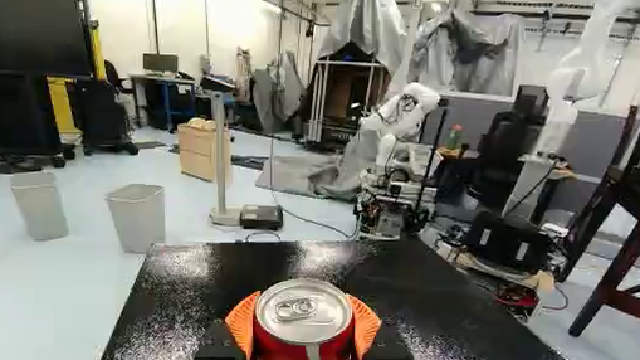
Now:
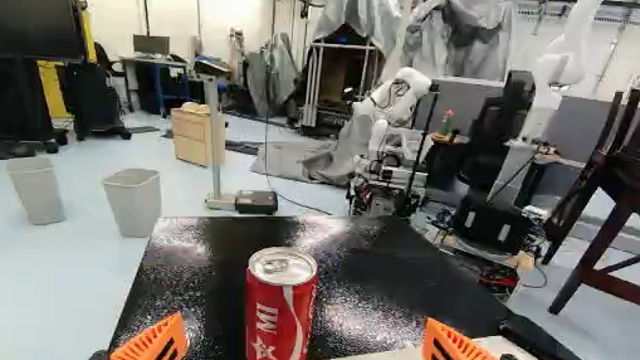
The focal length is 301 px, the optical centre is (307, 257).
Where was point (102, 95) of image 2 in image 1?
[110, 111]
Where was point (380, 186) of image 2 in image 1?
[388, 202]
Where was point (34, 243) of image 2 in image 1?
[34, 259]
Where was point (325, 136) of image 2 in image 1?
[330, 151]
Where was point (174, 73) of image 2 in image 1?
[182, 90]
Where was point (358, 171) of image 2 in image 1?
[365, 186]
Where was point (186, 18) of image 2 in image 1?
[195, 37]
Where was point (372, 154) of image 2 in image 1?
[380, 169]
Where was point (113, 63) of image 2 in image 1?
[123, 80]
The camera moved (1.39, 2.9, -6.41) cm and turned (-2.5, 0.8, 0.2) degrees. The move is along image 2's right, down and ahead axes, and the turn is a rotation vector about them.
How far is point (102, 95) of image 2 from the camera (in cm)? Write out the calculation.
Match in image 1: (110, 111)
Lens distortion: small
With the camera's turn undone = (110, 111) rotated by (2.5, -0.8, -0.2) degrees = (99, 94)
Shift in x = 99 − 102 = -3 px, too small to triangulate
Depth ≈ 382.9 cm
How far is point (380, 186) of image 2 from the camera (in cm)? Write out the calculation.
Match in image 1: (388, 202)
Lens distortion: small
With the camera's turn undone = (388, 202) rotated by (2.5, -0.8, -0.2) degrees = (384, 188)
Shift in x = 384 − 380 = 4 px, too small to triangulate
Depth ≈ 238.4 cm
